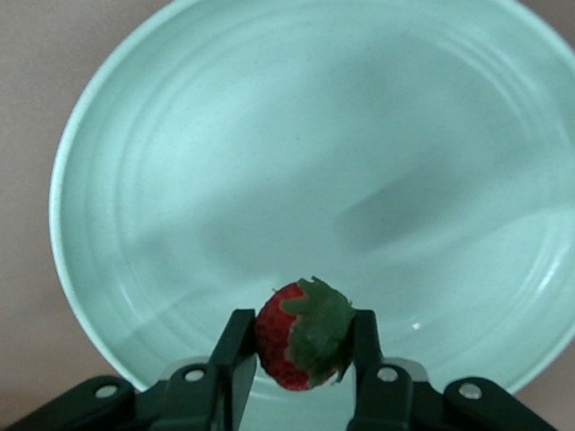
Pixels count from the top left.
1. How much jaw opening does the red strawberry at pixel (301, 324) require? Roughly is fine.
Around 28 millimeters, I'd say.
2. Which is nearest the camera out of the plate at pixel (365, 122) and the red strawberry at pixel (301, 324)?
The red strawberry is nearer.
